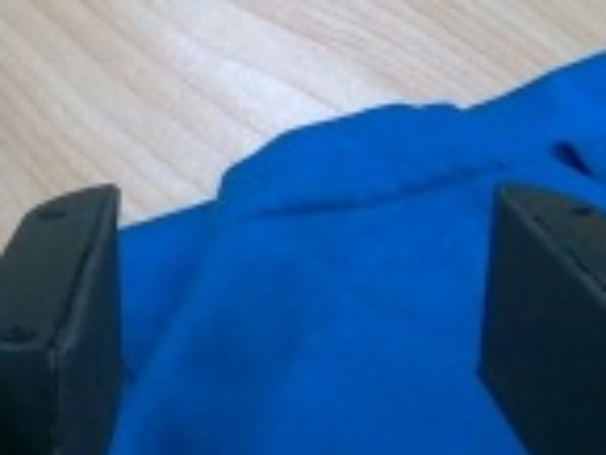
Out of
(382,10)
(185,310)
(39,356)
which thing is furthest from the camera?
(382,10)

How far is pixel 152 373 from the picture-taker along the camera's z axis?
17.6 cm

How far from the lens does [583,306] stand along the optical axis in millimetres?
83

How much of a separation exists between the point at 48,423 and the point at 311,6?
0.185 meters

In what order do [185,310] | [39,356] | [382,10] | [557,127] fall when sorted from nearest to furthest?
[39,356]
[185,310]
[557,127]
[382,10]

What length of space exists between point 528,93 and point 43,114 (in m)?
0.117

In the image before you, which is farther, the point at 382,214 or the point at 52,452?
the point at 382,214

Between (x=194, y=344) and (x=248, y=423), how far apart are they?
0.062ft

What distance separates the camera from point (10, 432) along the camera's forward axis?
0.234 feet

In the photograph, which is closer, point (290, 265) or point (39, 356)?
point (39, 356)

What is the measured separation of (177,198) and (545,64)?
101mm

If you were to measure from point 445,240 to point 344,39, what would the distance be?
0.064 m

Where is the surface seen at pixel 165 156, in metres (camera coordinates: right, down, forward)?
(-0.033, -0.017, 0.213)

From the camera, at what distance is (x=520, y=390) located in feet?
0.316

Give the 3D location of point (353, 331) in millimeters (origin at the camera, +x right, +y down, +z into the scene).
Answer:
(10, 21, 190)

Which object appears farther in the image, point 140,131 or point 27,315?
point 140,131

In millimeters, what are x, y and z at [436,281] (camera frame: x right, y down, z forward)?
(28, 11, 198)

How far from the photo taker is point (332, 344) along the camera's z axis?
0.618ft

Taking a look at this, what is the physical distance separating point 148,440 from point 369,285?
5.8 cm

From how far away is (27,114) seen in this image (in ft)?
0.705

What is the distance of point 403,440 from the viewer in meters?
0.181

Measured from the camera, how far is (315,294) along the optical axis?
19.3cm

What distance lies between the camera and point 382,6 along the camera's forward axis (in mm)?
242
